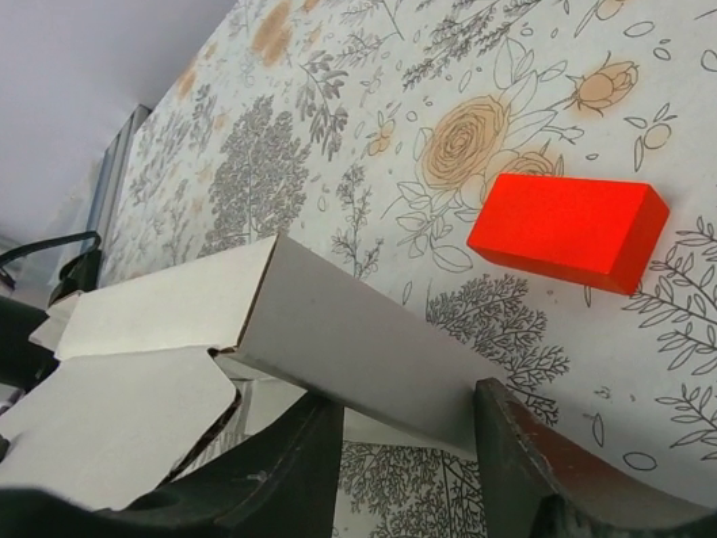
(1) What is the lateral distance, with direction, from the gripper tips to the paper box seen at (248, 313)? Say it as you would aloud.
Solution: Left by one inch.
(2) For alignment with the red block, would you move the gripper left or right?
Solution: Right.
